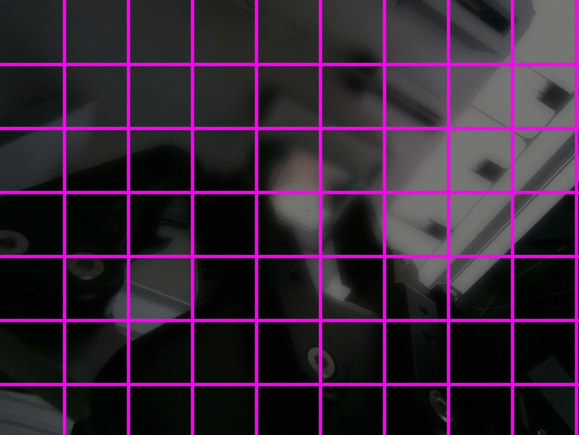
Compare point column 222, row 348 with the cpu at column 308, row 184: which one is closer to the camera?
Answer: Point column 222, row 348
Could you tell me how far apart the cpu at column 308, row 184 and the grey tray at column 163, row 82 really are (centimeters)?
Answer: 7.5 centimetres
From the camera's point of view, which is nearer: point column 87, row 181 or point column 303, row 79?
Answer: Point column 87, row 181
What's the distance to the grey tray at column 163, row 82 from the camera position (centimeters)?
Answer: 14.9 centimetres
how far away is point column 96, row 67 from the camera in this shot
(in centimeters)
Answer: 14.6 centimetres
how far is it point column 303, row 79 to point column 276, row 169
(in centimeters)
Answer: 3.9 centimetres
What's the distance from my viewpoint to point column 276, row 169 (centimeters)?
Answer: 15.5 centimetres
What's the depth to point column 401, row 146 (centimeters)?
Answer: 16.1 centimetres
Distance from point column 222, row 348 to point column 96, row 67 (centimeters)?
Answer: 13.5 centimetres
